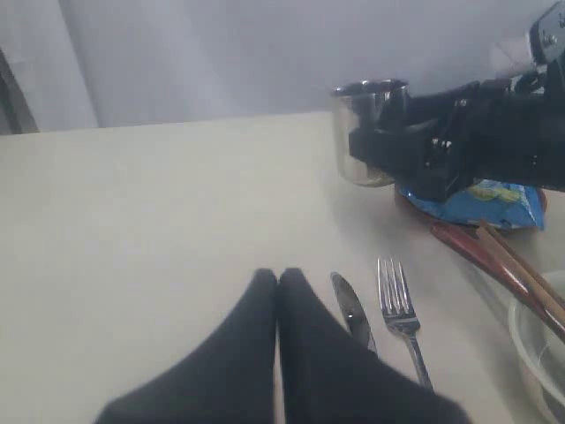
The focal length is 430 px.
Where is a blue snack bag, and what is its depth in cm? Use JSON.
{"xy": [510, 207], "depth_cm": 37.3}
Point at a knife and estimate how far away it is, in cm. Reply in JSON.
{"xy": [348, 300], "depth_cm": 35.8}
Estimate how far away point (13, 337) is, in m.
0.34
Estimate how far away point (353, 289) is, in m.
0.37
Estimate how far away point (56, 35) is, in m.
0.72
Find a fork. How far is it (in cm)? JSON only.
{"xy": [401, 320], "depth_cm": 33.8}
